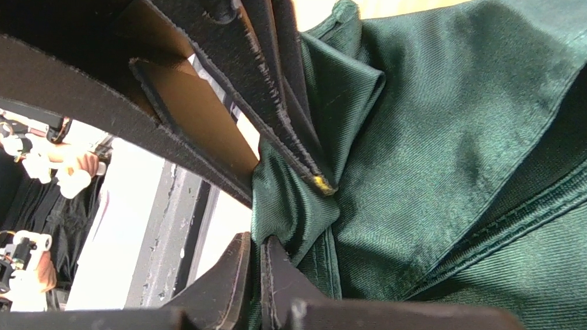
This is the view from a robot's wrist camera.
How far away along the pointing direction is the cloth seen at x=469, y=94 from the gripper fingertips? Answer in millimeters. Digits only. 19
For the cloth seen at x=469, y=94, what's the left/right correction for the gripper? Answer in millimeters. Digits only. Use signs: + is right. 68
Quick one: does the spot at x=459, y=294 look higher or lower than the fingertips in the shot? lower
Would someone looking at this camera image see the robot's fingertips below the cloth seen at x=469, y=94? yes
